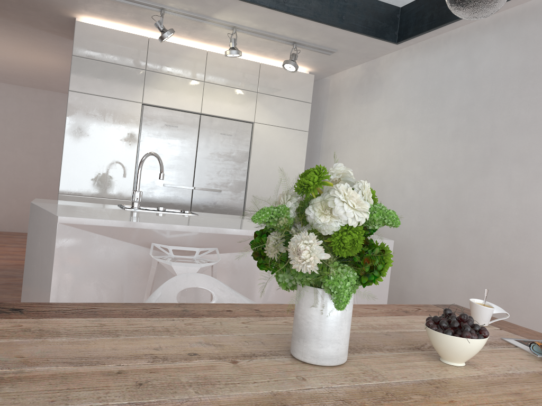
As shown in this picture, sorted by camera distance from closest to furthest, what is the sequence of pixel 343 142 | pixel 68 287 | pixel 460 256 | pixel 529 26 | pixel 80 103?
1. pixel 68 287
2. pixel 529 26
3. pixel 460 256
4. pixel 80 103
5. pixel 343 142

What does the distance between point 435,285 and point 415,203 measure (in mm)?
682

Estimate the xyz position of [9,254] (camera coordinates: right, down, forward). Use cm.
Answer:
(-331, 65, 595)

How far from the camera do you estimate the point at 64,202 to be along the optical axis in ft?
10.0

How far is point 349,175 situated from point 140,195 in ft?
7.52

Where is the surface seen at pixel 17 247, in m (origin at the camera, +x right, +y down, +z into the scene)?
(-3.53, 0.62, 6.53)

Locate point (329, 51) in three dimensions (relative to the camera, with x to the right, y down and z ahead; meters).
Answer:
(0.54, -1.41, 4.37)

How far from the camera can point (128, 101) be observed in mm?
4330

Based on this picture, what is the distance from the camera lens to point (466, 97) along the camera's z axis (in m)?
3.42

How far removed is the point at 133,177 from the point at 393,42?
262cm

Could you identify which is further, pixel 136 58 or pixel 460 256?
pixel 136 58

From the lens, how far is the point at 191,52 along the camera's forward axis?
4.53m

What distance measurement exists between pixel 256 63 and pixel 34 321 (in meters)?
4.09

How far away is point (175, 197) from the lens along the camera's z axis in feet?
15.0

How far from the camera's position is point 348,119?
4859 millimetres

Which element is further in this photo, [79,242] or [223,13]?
[223,13]

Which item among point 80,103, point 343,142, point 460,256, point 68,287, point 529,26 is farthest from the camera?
point 343,142

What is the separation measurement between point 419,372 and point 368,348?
0.54ft

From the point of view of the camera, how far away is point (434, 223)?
11.8 ft

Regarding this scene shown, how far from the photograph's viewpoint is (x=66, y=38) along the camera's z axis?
4.92 meters

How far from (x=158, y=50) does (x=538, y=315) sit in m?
3.75

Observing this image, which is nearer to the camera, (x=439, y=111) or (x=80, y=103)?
(x=439, y=111)

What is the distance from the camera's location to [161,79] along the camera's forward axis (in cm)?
443
